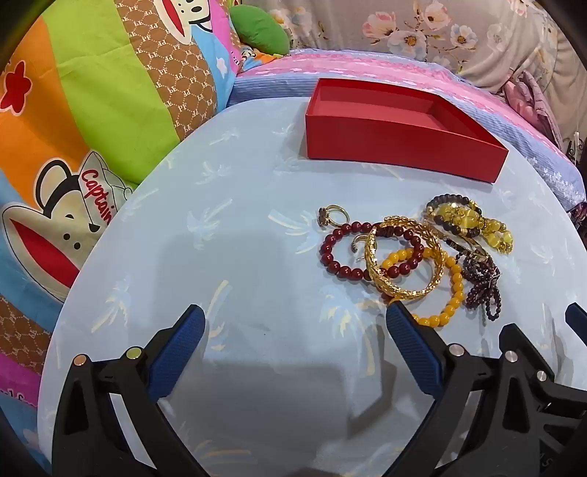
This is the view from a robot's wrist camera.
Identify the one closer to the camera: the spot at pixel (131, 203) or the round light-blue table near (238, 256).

The round light-blue table near (238, 256) is closer.

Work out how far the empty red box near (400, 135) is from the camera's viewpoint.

Its depth is about 18.3 centimetres.

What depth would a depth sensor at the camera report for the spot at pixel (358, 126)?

I'd say 18.5 centimetres.

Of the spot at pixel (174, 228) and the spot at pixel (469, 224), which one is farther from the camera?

My answer is the spot at pixel (174, 228).

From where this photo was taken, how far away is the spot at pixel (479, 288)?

The depth is 11.0 centimetres.

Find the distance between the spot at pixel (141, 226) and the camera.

18.0 centimetres.

